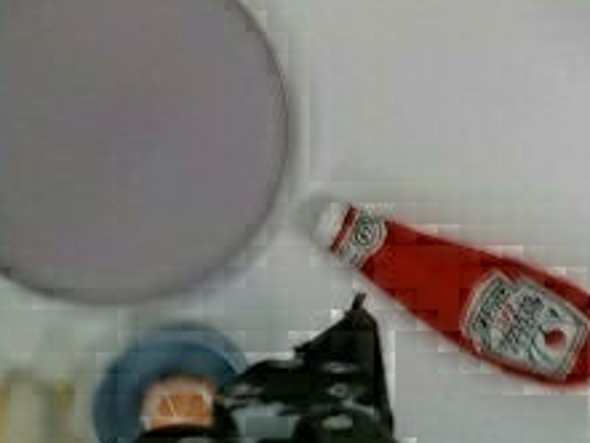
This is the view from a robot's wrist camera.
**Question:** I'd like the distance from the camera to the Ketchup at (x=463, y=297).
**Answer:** 52.2 centimetres

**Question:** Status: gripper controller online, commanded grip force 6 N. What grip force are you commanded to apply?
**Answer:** 6 N

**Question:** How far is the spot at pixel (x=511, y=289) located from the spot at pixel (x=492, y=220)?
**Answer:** 4.8 centimetres

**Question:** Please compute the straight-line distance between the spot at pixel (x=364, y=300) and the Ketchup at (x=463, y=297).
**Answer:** 6.7 centimetres

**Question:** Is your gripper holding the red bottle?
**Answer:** No, the red bottle is lying on the surface, away from your gripper.

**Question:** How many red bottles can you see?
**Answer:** One red bottle

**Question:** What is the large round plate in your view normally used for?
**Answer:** It is normally used for serving or holding food.

